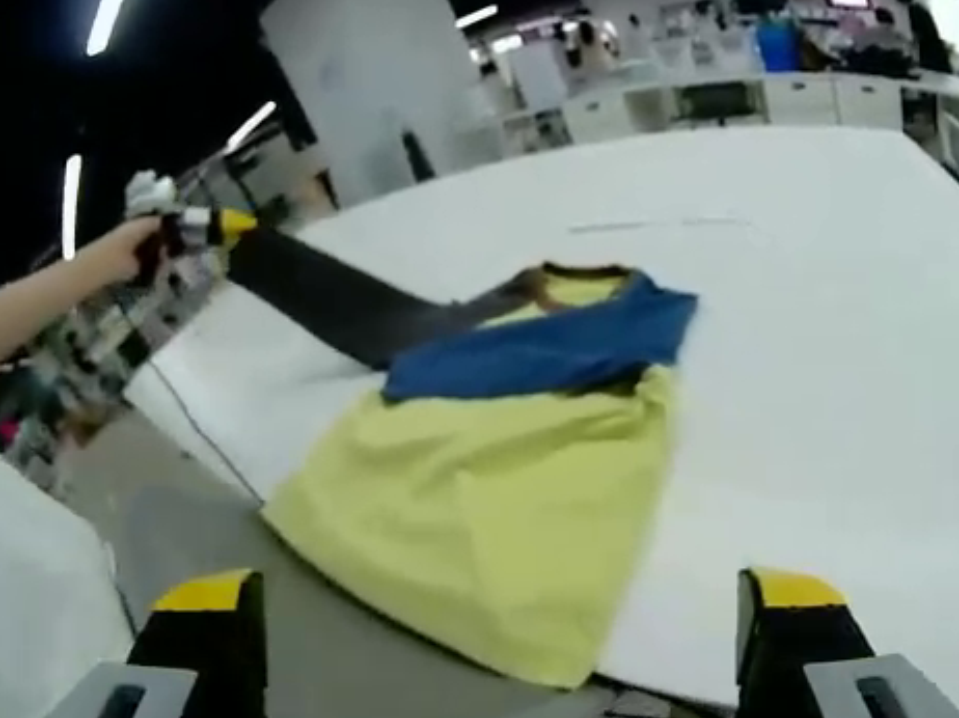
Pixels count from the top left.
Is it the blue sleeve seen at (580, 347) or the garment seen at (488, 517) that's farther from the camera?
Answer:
The blue sleeve is further away.
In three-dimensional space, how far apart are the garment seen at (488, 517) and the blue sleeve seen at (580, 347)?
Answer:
I'd say 19 centimeters.
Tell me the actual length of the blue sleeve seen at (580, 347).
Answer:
Probably 33 centimeters.
